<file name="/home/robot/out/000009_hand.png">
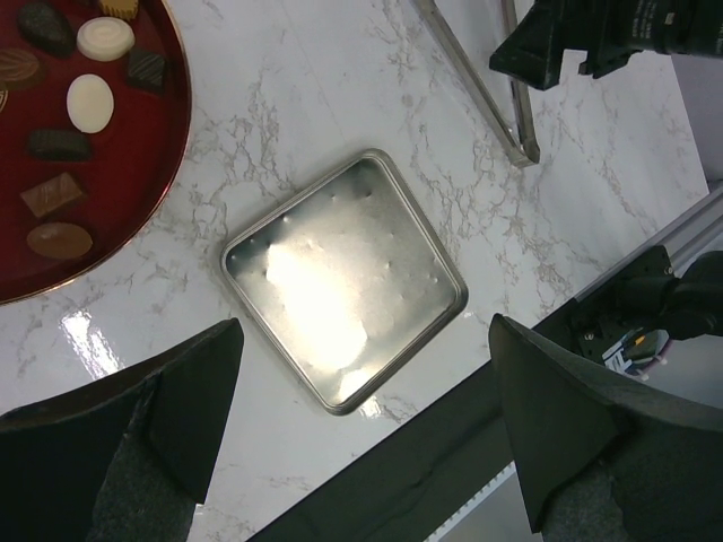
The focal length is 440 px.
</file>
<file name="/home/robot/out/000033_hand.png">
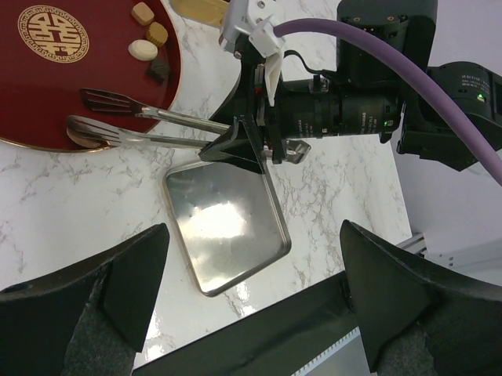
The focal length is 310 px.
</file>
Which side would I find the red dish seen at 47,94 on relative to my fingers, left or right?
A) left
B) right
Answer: A)
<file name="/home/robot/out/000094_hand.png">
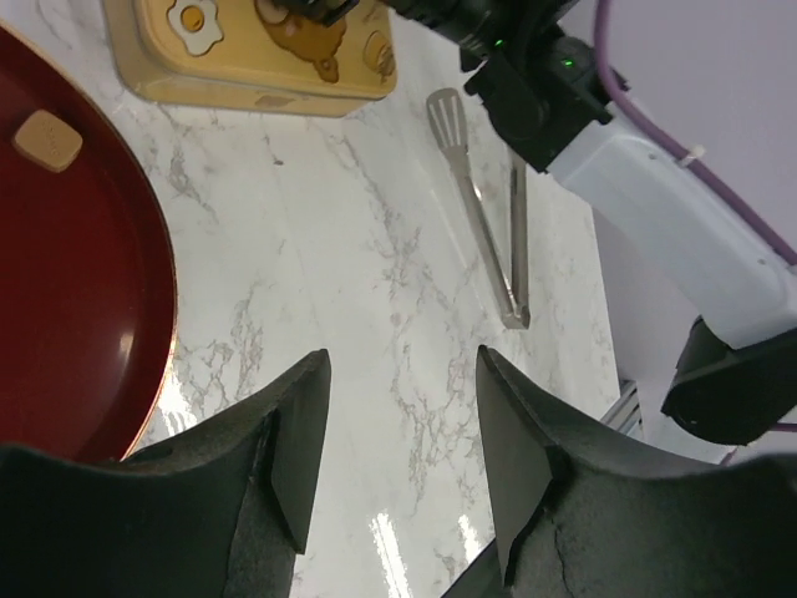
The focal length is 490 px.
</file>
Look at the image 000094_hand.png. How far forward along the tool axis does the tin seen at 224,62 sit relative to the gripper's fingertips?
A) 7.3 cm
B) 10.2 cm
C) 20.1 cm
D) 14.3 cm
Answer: C)
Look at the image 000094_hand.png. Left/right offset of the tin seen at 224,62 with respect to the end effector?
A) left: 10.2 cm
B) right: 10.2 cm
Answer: A)
